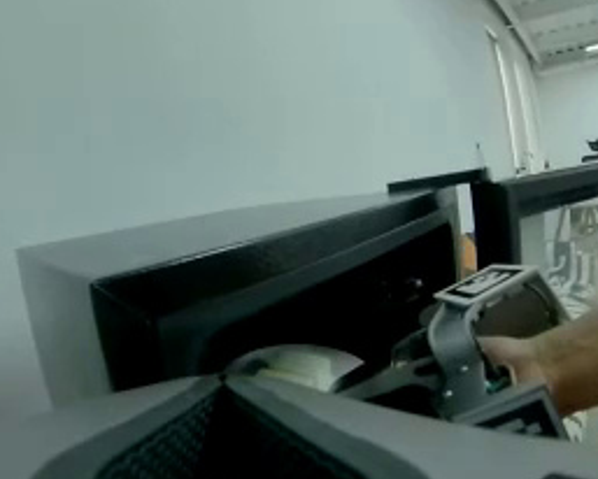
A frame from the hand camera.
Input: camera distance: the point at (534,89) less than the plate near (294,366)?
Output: no
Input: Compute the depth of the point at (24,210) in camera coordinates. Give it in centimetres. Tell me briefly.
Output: The point at (24,210) has a depth from the camera of 45 cm.
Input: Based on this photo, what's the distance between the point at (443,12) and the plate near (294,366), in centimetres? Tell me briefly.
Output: Measured in 3D, the distance from the point at (443,12) to the plate near (294,366) is 253 cm.
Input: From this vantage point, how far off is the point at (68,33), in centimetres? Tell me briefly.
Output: Looking through the camera, the point at (68,33) is about 49 cm away.
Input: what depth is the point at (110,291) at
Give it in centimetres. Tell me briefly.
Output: The point at (110,291) has a depth from the camera of 11 cm.
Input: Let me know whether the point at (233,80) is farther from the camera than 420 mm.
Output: yes
